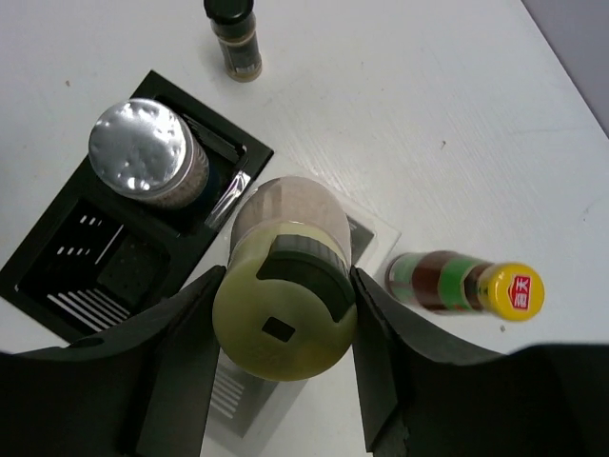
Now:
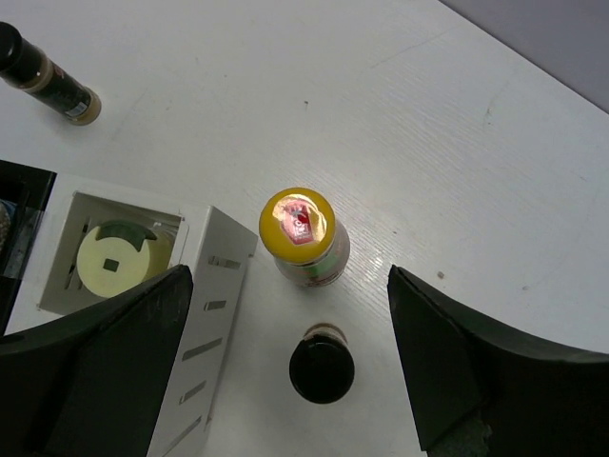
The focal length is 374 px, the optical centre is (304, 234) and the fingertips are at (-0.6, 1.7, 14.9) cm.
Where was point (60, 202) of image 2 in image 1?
[270, 178]
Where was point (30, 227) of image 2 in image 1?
[239, 188]
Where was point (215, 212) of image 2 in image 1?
[396, 235]
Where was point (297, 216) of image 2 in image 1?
[521, 287]
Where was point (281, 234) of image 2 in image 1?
[506, 299]
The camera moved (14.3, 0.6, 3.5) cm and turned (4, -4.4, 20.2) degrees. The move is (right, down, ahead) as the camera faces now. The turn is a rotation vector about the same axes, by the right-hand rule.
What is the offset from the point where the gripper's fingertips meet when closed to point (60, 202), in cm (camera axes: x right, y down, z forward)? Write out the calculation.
Match in image 1: (270, 178)
Lens distortion: small
Without the rotation = (270, 178) rotated by (-4, 4.4, -20.2) degrees = (286, 214)
Disparity in x = 286 − 60 = 226 px
Pixels from centre = 286 − 304 = -18 px
Depth = (focal length × move right − pixels from centre × move ahead) ÷ disparity = (374 × 14.3 − (-18) × 3.5) ÷ 226 = (5348.2 − (-63)) ÷ 226 = 5411.2 ÷ 226 = 23.9 cm
Right of the camera ≈ -15.8 cm
Down from the camera ≈ -2.1 cm
From the fingertips = (right, down, depth) − fingertips = (-15.8, -2.1, 23.9) − (-0.6, 1.7, 14.9) = (-15.2, -3.8, 9.0) cm
Between the fingers? no
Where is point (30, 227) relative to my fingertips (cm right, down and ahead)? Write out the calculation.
Match in image 1: (239, 188)
Lens distortion: small
Without the rotation = (239, 188) rotated by (-4, 4.4, -20.2) degrees = (261, 234)
Disparity in x = 261 − 30 = 231 px
Pixels from centre = 261 − 304 = -43 px
Depth = (focal length × move right − pixels from centre × move ahead) ÷ disparity = (374 × 14.3 − (-43) × 3.5) ÷ 231 = (5348.2 − (-150.5)) ÷ 231 = 5498.7 ÷ 231 = 23.8 cm
Right of the camera ≈ -17.7 cm
Down from the camera ≈ -0.5 cm
From the fingertips = (right, down, depth) − fingertips = (-17.7, -0.5, 23.8) − (-0.6, 1.7, 14.9) = (-17.1, -2.2, 8.9) cm
Between the fingers? no
